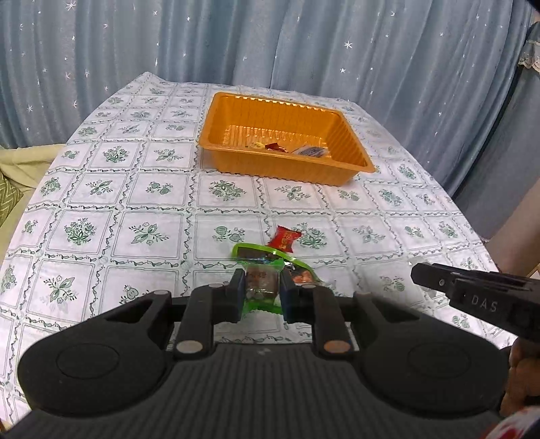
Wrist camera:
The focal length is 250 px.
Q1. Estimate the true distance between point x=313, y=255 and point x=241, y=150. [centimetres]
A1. Somewhere around 16.8 centimetres.

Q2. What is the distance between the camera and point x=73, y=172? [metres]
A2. Roughly 0.334 metres.

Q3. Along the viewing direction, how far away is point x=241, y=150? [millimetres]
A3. Roughly 337 millimetres from the viewpoint.

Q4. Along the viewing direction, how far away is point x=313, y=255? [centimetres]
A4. Maybe 30.8 centimetres.

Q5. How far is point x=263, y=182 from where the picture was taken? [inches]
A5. It's about 15.6 inches away.

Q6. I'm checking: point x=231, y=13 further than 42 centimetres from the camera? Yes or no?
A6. yes

